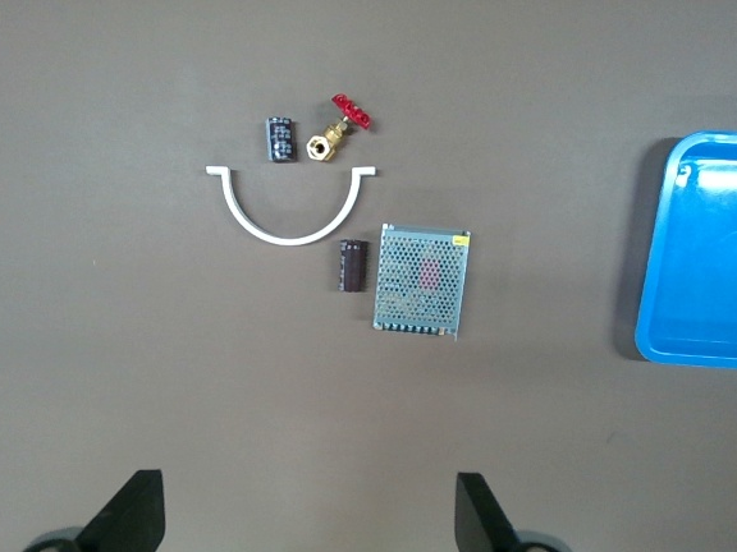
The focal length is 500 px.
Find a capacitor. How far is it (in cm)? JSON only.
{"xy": [352, 249], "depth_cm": 58.6}
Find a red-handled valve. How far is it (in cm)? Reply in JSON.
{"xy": [320, 147], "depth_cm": 57.5}
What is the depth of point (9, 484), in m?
0.708
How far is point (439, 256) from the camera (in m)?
0.571
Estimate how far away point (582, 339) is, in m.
0.617
